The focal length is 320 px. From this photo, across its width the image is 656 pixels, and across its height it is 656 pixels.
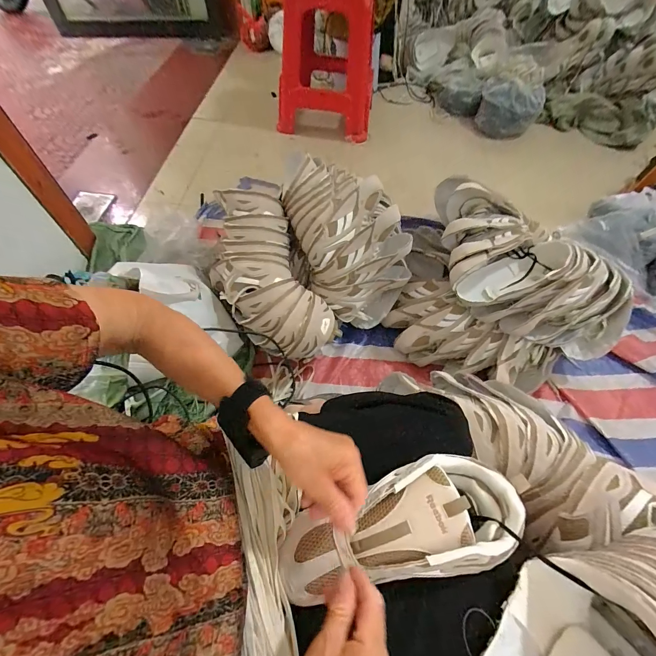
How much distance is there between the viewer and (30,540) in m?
0.17

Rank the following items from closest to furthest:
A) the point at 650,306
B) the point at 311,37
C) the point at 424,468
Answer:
the point at 424,468 < the point at 650,306 < the point at 311,37

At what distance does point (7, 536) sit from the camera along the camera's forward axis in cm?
15.9

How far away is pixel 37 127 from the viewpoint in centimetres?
132.7

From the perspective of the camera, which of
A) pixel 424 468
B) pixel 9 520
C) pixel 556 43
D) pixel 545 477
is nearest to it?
pixel 9 520

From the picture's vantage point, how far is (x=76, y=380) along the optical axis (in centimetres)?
25.8

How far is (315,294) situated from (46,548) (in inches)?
23.94

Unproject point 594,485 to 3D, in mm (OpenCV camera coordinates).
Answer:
(343, 203, 406)

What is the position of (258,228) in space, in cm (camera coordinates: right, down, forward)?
(-15.7, -22.5, 71.3)

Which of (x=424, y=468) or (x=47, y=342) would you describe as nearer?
(x=47, y=342)

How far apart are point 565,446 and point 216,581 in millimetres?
470

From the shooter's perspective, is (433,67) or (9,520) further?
(433,67)

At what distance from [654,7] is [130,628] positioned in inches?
96.81

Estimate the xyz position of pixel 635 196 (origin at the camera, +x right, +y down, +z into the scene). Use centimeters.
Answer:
(98.2, -42.0, 100.8)

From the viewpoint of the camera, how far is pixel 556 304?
2.105 ft

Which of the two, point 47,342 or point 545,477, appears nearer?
point 47,342

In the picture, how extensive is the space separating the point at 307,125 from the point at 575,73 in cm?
129.6

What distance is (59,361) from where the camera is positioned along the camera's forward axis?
9.16 inches

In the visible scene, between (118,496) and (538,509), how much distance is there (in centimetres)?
50.1

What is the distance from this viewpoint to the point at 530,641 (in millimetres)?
301

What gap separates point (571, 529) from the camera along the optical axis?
400mm

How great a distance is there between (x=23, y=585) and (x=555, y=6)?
231.4 centimetres

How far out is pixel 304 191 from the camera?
2.459 feet
